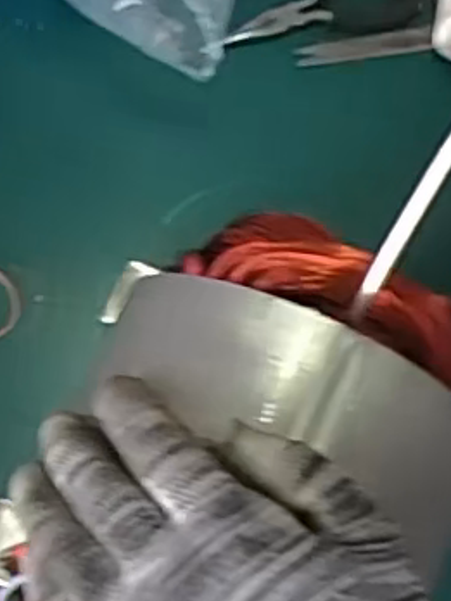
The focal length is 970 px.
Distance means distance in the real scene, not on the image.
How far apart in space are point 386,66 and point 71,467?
1.158 ft

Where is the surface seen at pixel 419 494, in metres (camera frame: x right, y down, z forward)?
(0.063, 0.064, 0.323)

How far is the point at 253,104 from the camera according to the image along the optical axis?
557mm

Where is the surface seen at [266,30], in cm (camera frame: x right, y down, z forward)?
(2.3, -15.4, 56.9)

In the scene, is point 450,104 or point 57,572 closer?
point 57,572

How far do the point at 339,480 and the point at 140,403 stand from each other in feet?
0.218

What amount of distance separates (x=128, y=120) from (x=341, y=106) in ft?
0.397

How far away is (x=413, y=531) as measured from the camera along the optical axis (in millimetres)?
318

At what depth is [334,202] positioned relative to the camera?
55.9 centimetres

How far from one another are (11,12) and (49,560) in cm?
36.8

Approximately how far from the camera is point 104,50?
547 millimetres

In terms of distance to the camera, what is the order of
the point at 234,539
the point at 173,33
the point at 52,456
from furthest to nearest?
the point at 173,33 > the point at 52,456 > the point at 234,539

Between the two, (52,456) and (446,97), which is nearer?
(52,456)

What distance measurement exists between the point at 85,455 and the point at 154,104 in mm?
290

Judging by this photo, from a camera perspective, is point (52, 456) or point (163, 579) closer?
point (163, 579)

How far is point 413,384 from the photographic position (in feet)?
1.097

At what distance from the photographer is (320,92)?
566 mm

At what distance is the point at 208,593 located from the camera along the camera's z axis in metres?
0.274

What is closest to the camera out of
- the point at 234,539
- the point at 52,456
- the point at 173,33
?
the point at 234,539

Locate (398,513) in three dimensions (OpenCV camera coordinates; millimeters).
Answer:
(56, 69, 319)

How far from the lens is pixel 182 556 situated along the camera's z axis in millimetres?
279

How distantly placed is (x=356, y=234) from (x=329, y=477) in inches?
11.13

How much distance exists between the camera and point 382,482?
31.9 cm
